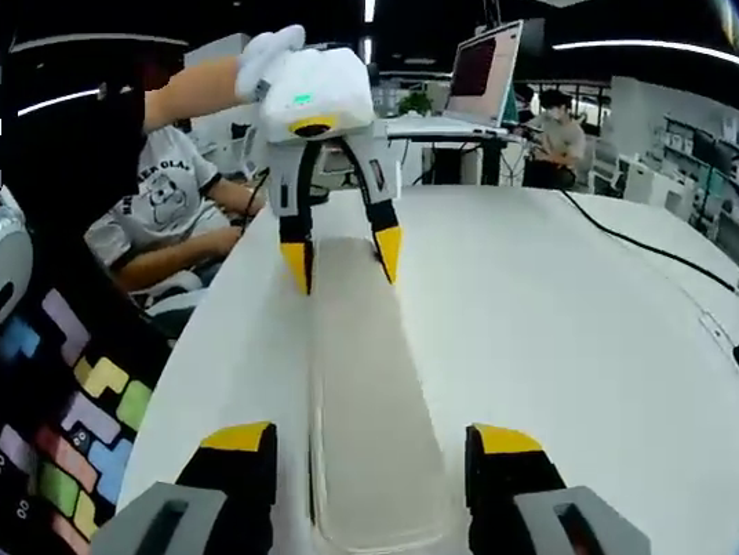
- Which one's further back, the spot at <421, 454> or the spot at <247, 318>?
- As for the spot at <421, 454> and the spot at <247, 318>, the farther away is the spot at <247, 318>.
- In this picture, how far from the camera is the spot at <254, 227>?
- The estimated depth of the spot at <254, 227> from the camera is 41.9 cm.
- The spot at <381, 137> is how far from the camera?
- The estimated depth of the spot at <381, 137> from the camera is 20.5 cm.
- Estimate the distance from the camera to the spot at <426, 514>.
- The camera sees the spot at <426, 514> at a depth of 7.9 cm.
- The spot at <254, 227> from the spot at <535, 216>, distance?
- The distance separating the spot at <254, 227> and the spot at <535, 216> is roughly 44.2 cm.
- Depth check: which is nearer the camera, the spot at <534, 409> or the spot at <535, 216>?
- Comparing how far the spot at <534, 409> and the spot at <535, 216> are from the camera, the nearer is the spot at <534, 409>.
